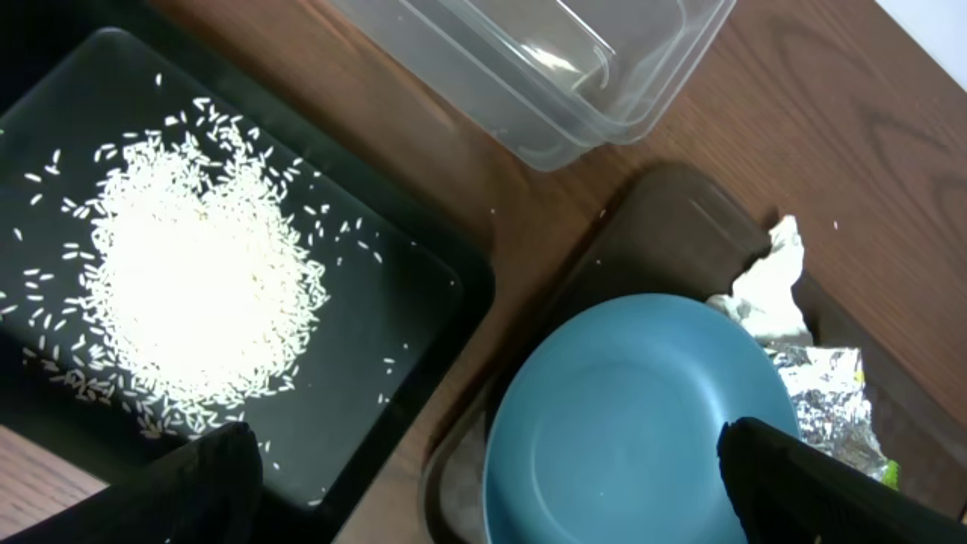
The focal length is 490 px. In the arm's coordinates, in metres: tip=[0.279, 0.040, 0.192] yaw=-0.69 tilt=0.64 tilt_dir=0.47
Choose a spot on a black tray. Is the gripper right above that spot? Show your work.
Black tray: at (431, 280)
Spot straight below the gripper: (387, 372)
Gap right in the image ≈ 0.024 m
Gap up in the image ≈ 0.055 m
Image right, in the arm's axes = (cos(yaw), sin(yaw)) = (cos(-0.69), sin(-0.69)) = (0.771, -0.637)
Image up, in the arm's axes = (-sin(yaw), cos(yaw)) = (0.637, 0.771)
Move = gap right × image right + gap up × image up = 0.024 × (0.771, -0.637) + 0.055 × (0.637, 0.771) = (0.054, 0.027) m
New position = tip + move = (0.279, 0.040) + (0.054, 0.027) = (0.333, 0.067) m
Distance to move = √(0.054² + 0.027²) = 0.060 m
Lined up (within 0.02 m)? 0.060 ≥ 0.02, so no
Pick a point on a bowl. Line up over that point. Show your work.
Bowl: at (635, 408)
Spot straight below the gripper: (387, 372)
Gap right in the image ≈ 0.159 m
Gap up in the image ≈ -0.024 m
Image right, in the arm's axes = (cos(yaw), sin(yaw)) = (cos(-0.69), sin(-0.69)) = (0.771, -0.637)
Image up, in the arm's axes = (-sin(yaw), cos(yaw)) = (0.637, 0.771)
Move = gap right × image right + gap up × image up = 0.159 × (0.771, -0.637) + (-0.024) × (0.637, 0.771) = (0.107, -0.120) m
New position = tip + move = (0.279, 0.040) + (0.107, -0.120) = (0.386, -0.080) m
Distance to move = √(0.107² + (-0.120)²) = 0.161 m
Lined up before the move (within 0.02 m)? 0.161 ≥ 0.02, so no
